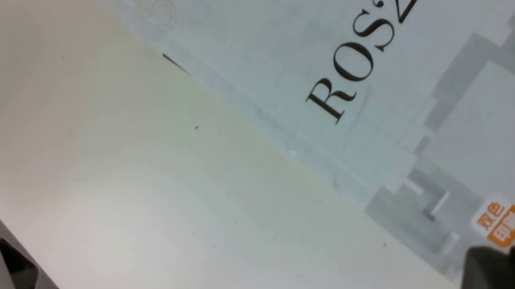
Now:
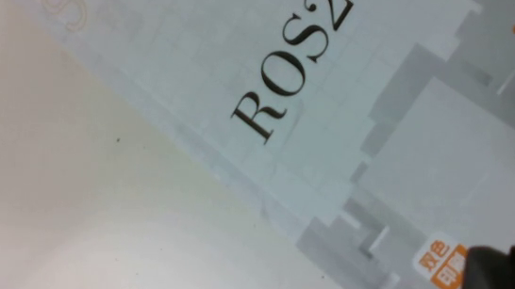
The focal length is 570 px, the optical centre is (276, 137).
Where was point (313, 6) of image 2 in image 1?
[381, 2]
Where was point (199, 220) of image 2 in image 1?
[270, 197]
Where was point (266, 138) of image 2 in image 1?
[337, 118]
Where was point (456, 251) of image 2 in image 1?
[511, 211]
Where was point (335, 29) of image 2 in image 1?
[400, 22]
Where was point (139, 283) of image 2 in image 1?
[214, 255]
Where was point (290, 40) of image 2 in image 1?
[359, 33]
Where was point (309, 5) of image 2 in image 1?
[377, 1]
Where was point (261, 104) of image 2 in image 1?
[333, 89]
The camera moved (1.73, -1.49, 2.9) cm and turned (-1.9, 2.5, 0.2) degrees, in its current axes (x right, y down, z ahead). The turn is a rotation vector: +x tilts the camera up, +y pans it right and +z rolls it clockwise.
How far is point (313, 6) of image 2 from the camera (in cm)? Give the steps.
In image 1: (381, 2)
Lens distortion: small
Corrected for the turn = (381, 2) rotated by (1.9, -2.5, -0.2) degrees = (356, -17)
Parallax in x = 356 - 313 = 43 px
Pixels from centre = 356 - 276 = 80 px
Depth = (focal length * move right - pixels from centre * move ahead) / parallax = (570 * 1.73 - 80 * 2.9) / 43 = (986.1 - 232) / 43 = 754.1 / 43 = 17.5 cm
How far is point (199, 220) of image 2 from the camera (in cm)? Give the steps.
In image 1: (270, 197)
Lens distortion: small
Corrected for the turn = (270, 197) rotated by (1.9, -2.5, -0.2) degrees = (245, 178)
Parallax in x = 245 - 199 = 46 px
Pixels from centre = 245 - 276 = -31 px
Depth = (focal length * move right - pixels from centre * move ahead) / parallax = (570 * 1.73 - (-31) * 2.9) / 46 = (986.1 - (-89.9)) / 46 = 1076 / 46 = 23.4 cm
